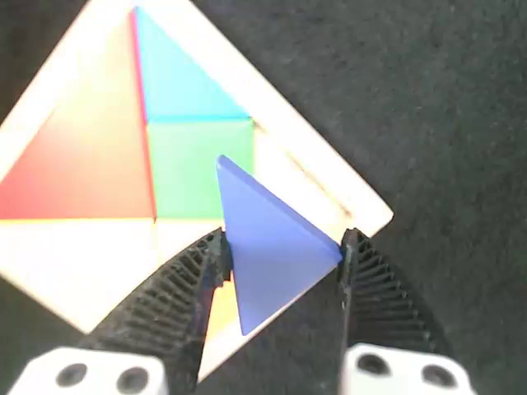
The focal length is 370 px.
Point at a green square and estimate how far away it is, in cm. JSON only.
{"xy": [193, 164], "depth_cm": 13.9}
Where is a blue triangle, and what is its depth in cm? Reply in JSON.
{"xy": [268, 234], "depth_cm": 12.0}
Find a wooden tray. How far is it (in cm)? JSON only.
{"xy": [362, 210], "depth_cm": 14.3}
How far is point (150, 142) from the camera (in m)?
0.136
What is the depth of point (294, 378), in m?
0.177
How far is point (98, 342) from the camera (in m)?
0.083
